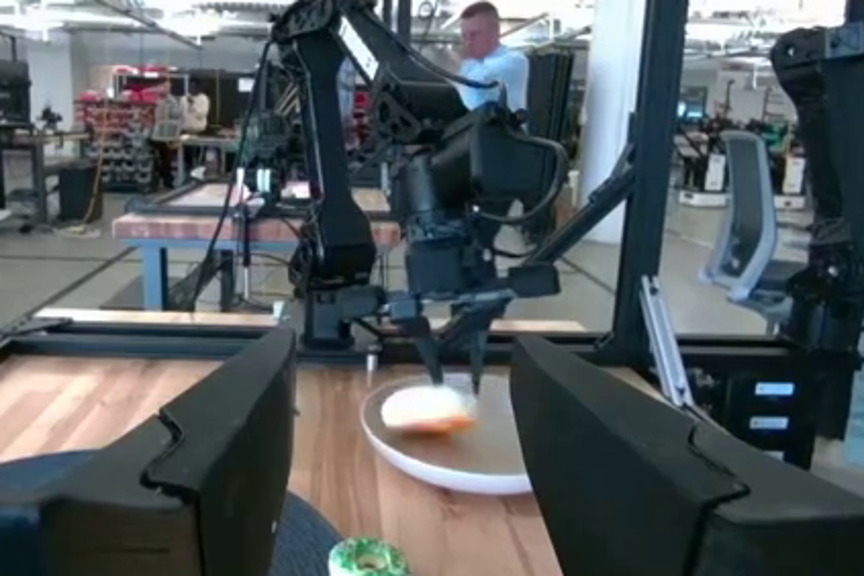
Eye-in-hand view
**Question:** how much to nudge the hand left or right for the beige plate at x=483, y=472
**Answer:** 3.4 in to the right

**Question:** Robot self-check: advance 8.7 in in gripper direction; still short of the beige plate?
**Answer:** yes

